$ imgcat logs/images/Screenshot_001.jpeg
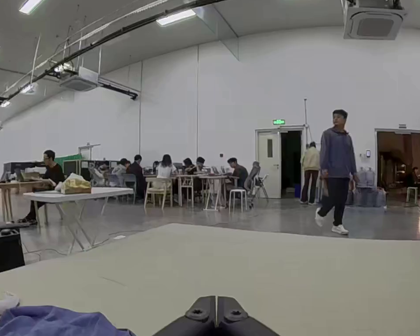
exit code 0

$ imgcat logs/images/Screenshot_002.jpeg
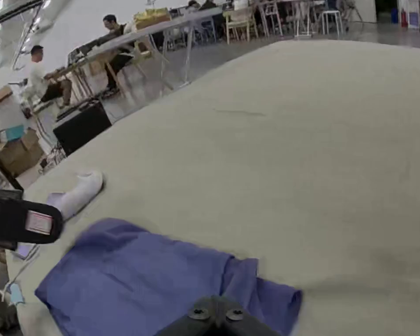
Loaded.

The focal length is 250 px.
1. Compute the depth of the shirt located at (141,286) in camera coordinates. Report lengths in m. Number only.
0.25
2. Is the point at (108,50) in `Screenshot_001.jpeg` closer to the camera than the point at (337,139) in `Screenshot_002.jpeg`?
No.
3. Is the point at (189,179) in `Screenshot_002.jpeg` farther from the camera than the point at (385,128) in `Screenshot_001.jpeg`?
No.
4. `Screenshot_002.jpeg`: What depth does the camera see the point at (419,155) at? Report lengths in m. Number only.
0.30
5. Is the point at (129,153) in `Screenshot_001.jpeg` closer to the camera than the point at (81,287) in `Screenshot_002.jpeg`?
No.
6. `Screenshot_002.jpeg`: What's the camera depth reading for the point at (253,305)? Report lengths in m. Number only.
0.20
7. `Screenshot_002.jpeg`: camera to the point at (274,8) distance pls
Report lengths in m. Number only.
4.38
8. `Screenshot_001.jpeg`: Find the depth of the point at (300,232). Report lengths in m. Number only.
3.49
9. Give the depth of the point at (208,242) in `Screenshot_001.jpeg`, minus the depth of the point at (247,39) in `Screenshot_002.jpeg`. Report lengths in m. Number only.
-3.57
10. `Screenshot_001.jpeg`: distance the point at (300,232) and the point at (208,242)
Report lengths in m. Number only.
2.70
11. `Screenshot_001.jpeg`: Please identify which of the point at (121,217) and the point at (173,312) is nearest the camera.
point at (173,312)
